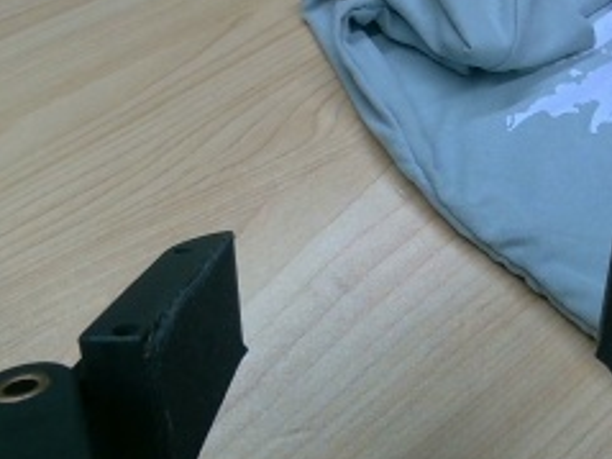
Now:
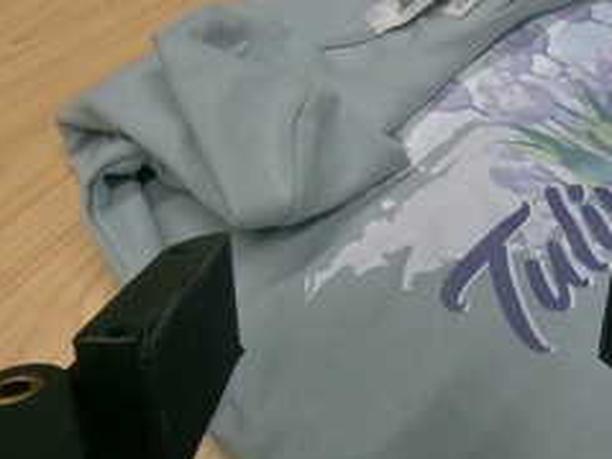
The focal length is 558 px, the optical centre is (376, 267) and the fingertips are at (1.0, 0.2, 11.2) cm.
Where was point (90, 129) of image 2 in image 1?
out of view
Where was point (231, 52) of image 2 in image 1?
out of view
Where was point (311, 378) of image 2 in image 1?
[514, 182]
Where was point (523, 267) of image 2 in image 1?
out of view
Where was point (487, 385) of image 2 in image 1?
out of view
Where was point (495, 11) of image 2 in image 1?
out of view
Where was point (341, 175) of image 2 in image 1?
[543, 40]
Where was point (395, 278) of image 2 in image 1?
[584, 123]
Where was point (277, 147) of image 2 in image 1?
[500, 4]
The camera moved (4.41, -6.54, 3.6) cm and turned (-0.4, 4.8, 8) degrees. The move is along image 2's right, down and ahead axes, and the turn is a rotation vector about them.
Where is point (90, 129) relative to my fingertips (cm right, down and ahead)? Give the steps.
In image 1: out of view, so can't triangulate
Depth by eye ≈ 19.6 cm
Right of the camera = (x - centre x) · depth / focal length = (90 - 376) · 19.6 / 558 = -10.0 cm
Down from the camera = (y - centre y) · depth / focal length = (129 - 267) · 19.6 / 558 = -4.8 cm
From the fingertips = (right, down, depth) - fingertips = (-10.0, -4.8, 19.6) - (1.0, 0.2, 11.2) = (-11.0, -5.0, 8.4) cm
Between the fingers? no
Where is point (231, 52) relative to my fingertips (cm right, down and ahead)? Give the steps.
In image 1: out of view, so can't triangulate
Depth by eye ≈ 19.2 cm
Right of the camera = (x - centre x) · depth / focal length = (231 - 376) · 19.2 / 558 = -5.0 cm
Down from the camera = (y - centre y) · depth / focal length = (52 - 267) · 19.2 / 558 = -7.4 cm
From the fingertips = (right, down, depth) - fingertips = (-5.0, -7.4, 19.2) - (1.0, 0.2, 11.2) = (-6.0, -7.6, 8.0) cm
Between the fingers? no
